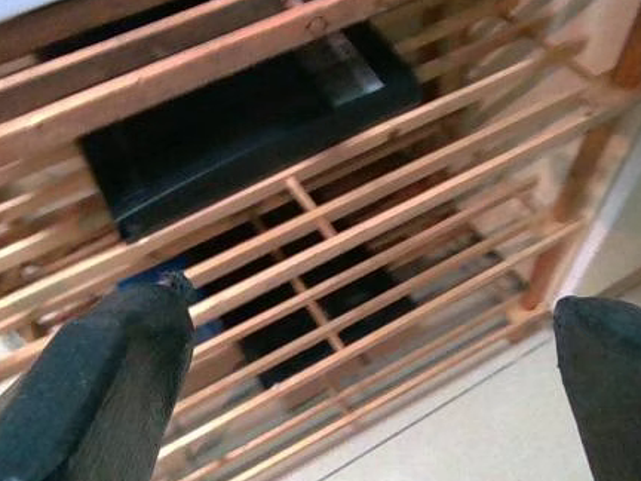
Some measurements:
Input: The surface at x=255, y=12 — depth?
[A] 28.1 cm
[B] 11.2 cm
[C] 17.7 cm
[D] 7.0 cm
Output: A
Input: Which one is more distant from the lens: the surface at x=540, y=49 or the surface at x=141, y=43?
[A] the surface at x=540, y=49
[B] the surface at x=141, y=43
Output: A
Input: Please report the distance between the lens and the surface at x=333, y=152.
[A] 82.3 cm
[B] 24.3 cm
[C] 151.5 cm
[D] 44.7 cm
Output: D
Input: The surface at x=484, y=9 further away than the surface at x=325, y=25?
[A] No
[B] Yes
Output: B
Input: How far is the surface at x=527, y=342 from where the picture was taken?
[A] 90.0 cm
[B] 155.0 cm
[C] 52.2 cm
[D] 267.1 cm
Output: A
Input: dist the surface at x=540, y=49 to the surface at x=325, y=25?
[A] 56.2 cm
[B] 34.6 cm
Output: B
